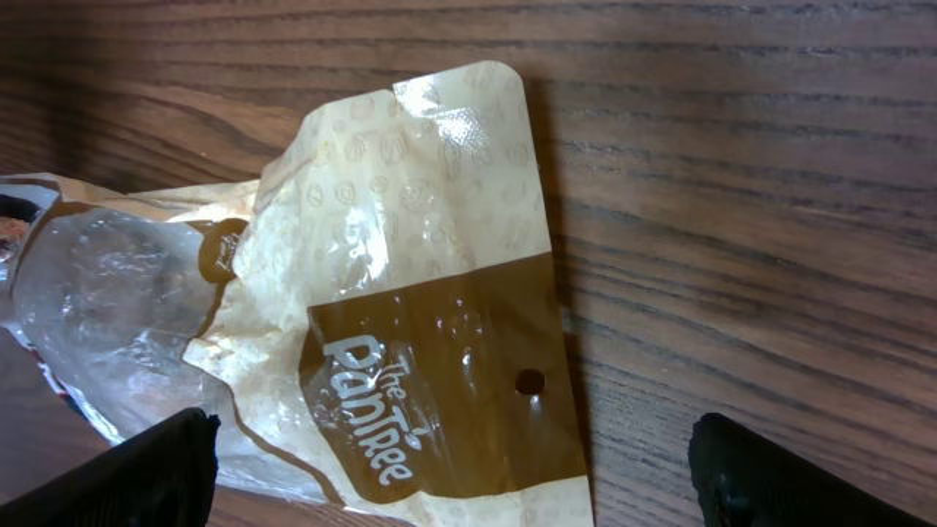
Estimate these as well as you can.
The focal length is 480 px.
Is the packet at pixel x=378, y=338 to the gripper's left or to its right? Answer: left
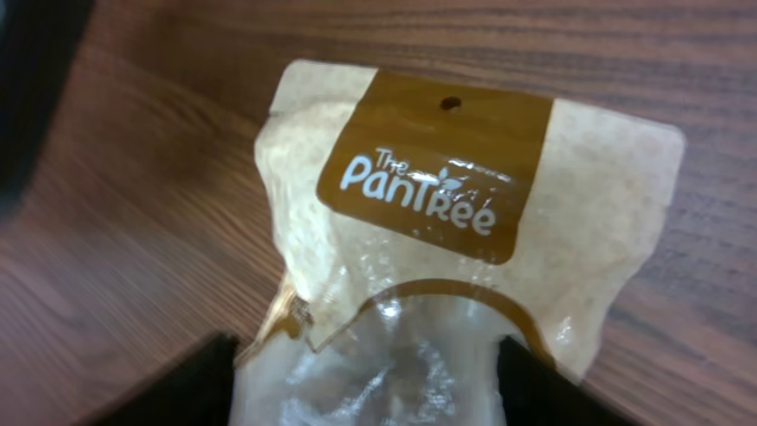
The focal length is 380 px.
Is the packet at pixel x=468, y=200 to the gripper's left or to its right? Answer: right
